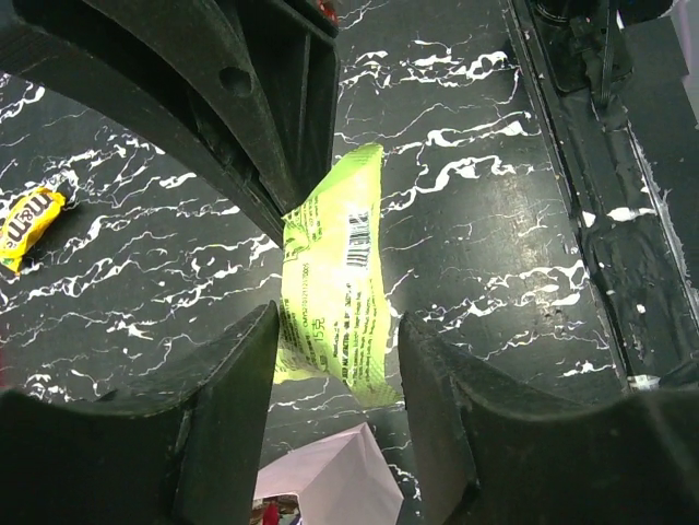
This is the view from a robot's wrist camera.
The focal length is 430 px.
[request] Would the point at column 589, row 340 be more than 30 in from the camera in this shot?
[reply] No.
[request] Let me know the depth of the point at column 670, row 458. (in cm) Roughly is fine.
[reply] Approximately 3 cm.
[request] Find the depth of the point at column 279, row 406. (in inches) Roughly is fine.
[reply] Approximately 18 in.
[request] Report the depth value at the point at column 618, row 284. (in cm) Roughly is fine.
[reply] Approximately 40 cm.
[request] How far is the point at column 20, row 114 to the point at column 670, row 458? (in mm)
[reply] Approximately 755 mm.
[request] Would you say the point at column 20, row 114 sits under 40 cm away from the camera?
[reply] No.
